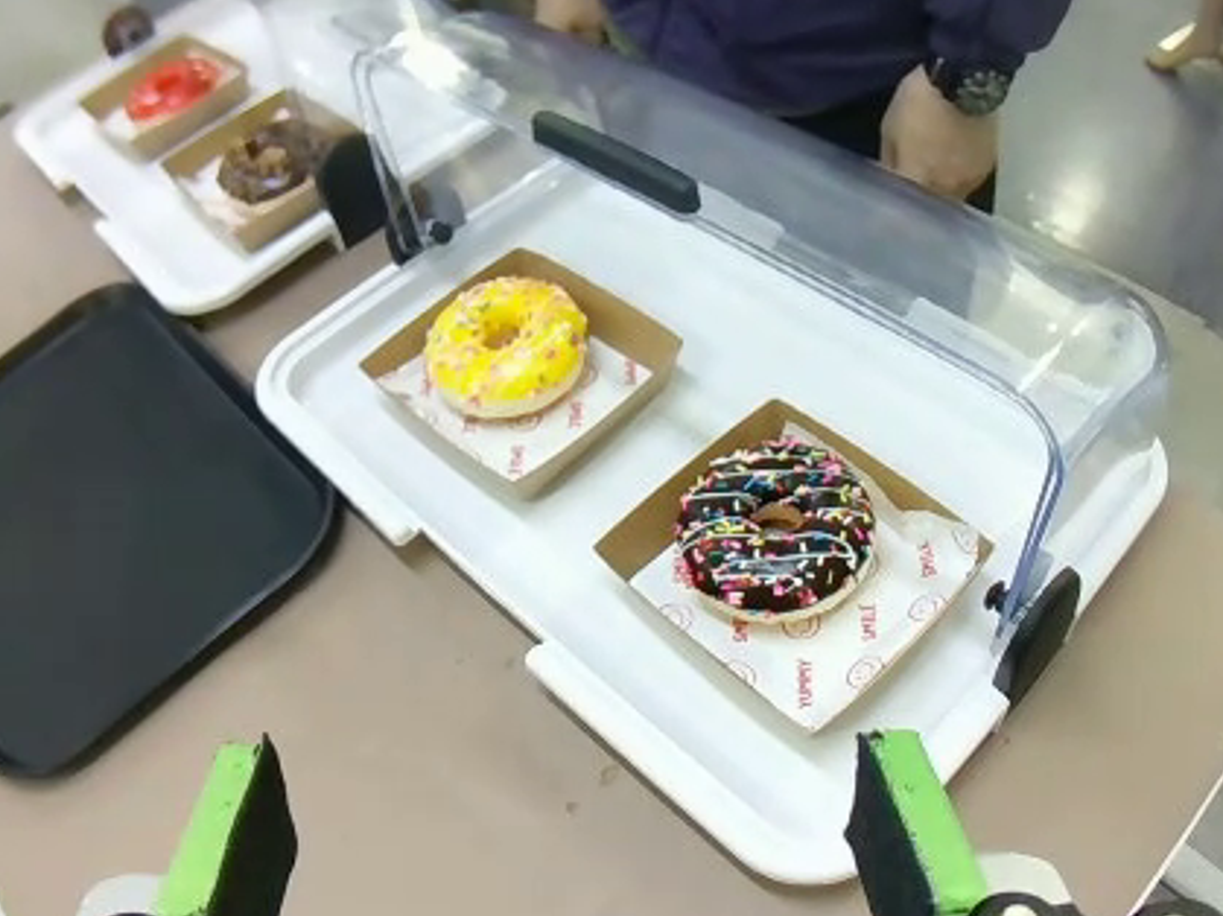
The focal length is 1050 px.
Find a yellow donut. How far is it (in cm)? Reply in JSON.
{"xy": [506, 345], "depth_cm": 59.1}
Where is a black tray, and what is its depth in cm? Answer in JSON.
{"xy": [91, 520], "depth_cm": 58.8}
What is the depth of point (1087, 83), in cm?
227.6
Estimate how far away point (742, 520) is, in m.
0.482
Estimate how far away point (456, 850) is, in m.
0.439
